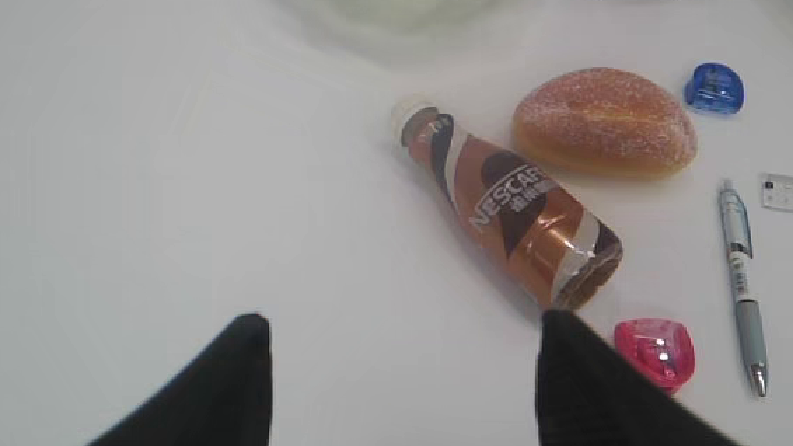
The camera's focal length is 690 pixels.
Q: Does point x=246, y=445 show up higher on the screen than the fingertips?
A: No.
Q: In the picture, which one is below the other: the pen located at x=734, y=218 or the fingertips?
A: The fingertips appear below the pen located at x=734, y=218 in the picture.
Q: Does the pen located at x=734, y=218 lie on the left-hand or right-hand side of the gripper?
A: Right.
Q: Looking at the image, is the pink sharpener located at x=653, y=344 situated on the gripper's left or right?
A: Hmm, right.
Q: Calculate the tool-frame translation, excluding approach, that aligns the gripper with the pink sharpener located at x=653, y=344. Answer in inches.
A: It's 5.4 in right and 5.6 in down.
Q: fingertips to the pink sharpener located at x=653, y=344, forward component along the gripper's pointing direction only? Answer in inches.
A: Approx. 8.5 in.
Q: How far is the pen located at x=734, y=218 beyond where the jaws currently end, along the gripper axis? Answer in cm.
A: Roughly 30.1 cm.
